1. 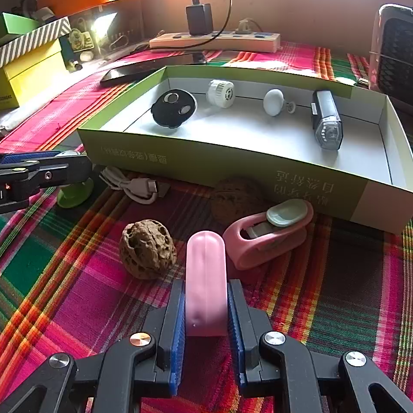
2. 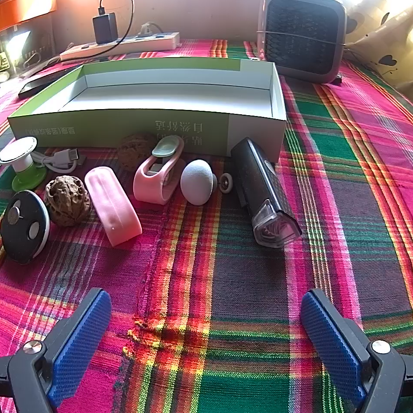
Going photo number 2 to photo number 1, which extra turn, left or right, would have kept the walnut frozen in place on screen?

right

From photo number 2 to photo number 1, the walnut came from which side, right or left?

left

